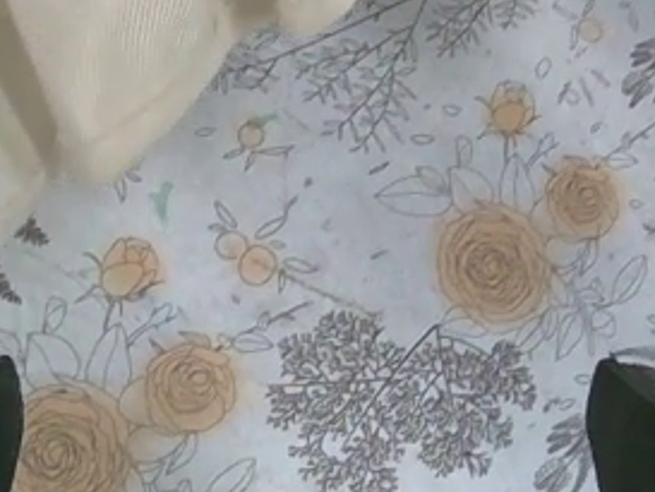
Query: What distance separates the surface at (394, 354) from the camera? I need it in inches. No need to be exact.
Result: 13
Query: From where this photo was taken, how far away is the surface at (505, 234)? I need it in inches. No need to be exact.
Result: 13
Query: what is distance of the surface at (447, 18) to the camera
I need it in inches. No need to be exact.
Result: 14
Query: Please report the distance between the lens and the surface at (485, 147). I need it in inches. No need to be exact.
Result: 14
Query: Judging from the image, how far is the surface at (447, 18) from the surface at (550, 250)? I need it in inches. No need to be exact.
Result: 3
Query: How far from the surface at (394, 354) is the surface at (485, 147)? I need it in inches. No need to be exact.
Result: 3
